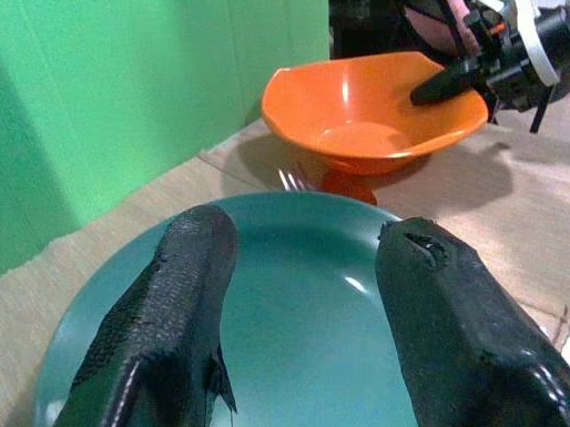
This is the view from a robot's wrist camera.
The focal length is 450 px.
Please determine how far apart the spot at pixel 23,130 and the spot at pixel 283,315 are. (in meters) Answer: 0.22 meters
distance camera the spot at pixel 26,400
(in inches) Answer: 10 inches
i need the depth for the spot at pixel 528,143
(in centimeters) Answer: 42 centimeters
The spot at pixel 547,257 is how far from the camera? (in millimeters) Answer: 316 millimeters
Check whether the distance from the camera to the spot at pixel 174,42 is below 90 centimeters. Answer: yes
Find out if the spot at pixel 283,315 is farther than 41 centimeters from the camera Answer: no
